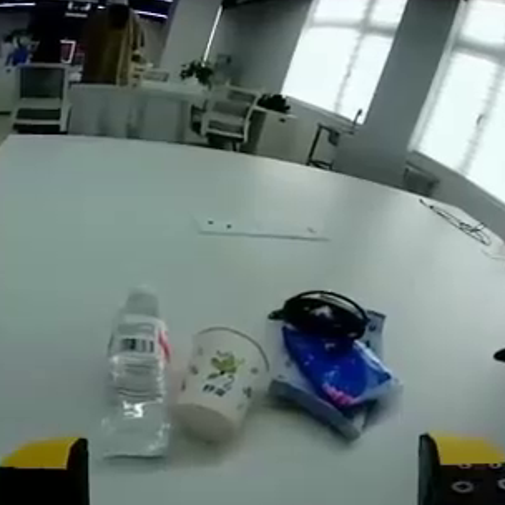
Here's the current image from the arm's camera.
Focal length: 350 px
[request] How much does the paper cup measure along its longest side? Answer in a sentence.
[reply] The length of the paper cup is about 9.6cm.
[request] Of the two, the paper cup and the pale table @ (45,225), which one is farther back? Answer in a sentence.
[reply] Of the pair the paper cup and the pale table, the one farther out is the pale table.
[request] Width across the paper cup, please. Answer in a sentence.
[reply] To grasp the paper cup, the gripper must open about 5.9cm.
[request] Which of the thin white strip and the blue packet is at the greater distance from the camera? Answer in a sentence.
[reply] Checking the thin white strip against the blue packet, the farther from the camera turns out to be the thin white strip.
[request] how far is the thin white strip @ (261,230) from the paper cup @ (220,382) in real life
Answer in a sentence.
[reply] The distance of the paper cup from the thin white strip is about 43.5cm.
